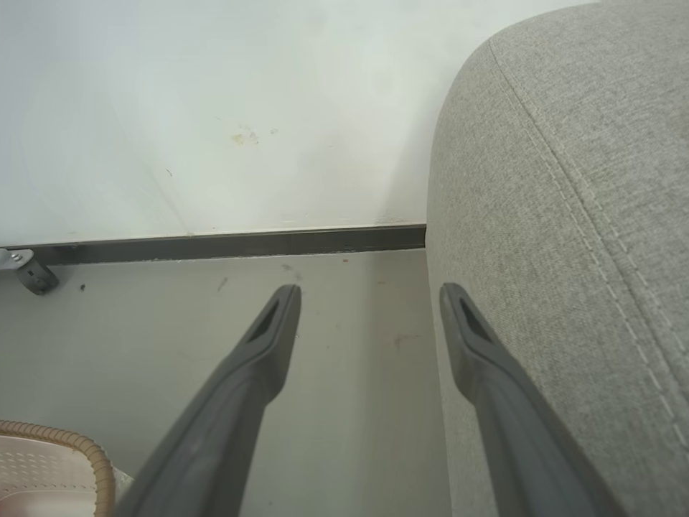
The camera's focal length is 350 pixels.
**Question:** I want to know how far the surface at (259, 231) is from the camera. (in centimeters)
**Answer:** Depth: 56.6 centimeters.

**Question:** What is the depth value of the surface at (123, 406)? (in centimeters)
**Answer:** 46.0 centimeters from the camera.

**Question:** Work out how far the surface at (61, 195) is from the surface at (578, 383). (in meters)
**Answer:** Just about 0.691 meters.

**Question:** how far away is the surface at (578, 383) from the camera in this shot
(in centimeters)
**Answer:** Around 9.3 centimeters.

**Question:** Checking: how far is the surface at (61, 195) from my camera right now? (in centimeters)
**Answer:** The camera is 55.9 centimeters from the surface at (61, 195).

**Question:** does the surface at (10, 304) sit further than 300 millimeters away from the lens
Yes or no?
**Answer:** Yes.

